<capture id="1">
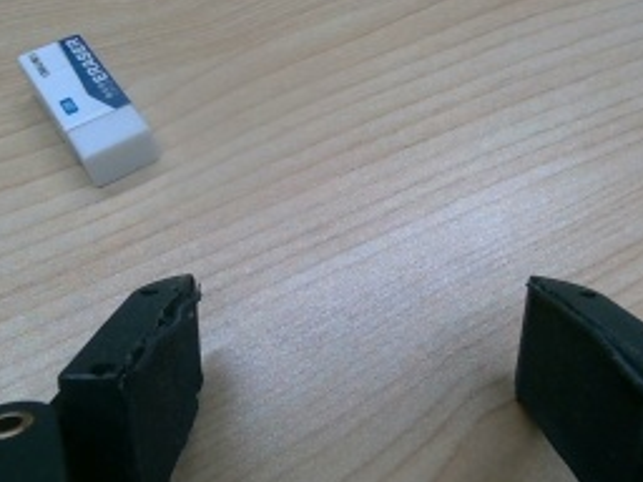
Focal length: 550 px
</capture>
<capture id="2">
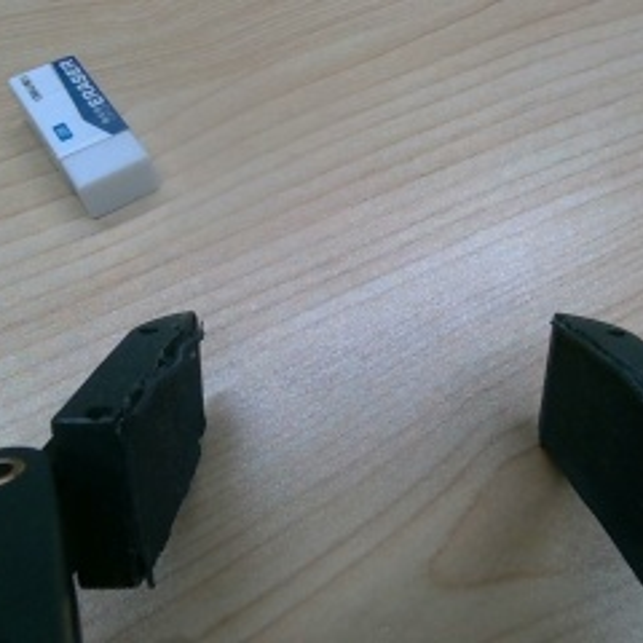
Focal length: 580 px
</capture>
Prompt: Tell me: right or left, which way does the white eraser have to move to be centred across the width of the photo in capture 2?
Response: right

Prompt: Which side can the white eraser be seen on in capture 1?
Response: left

